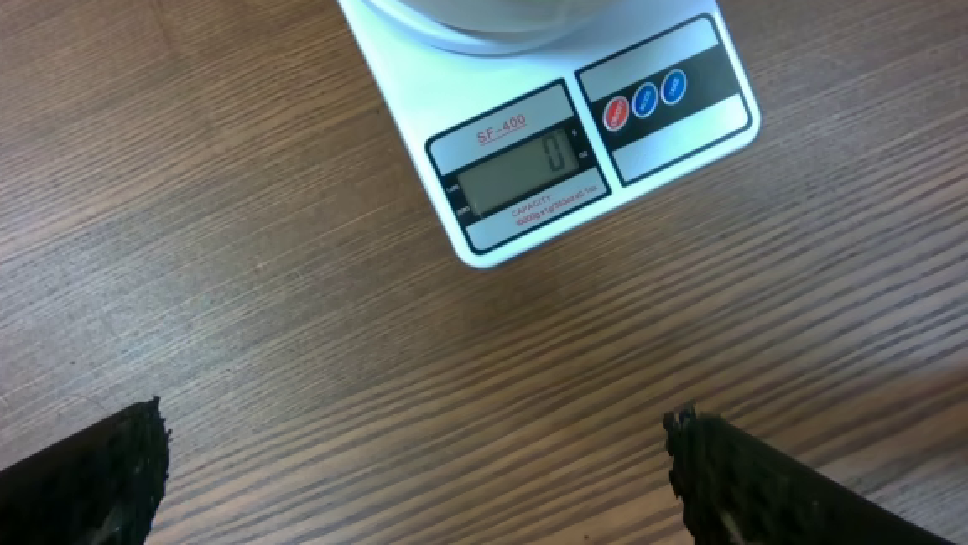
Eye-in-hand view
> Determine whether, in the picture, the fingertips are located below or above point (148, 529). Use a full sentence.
In the picture, the fingertips are above point (148, 529).
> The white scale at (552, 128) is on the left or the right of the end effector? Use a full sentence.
Horizontally, the white scale is offset from the gripper to the right.
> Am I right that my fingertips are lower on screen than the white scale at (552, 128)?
Yes.
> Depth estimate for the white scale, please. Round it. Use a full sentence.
The camera sees the white scale at a depth of 9in.
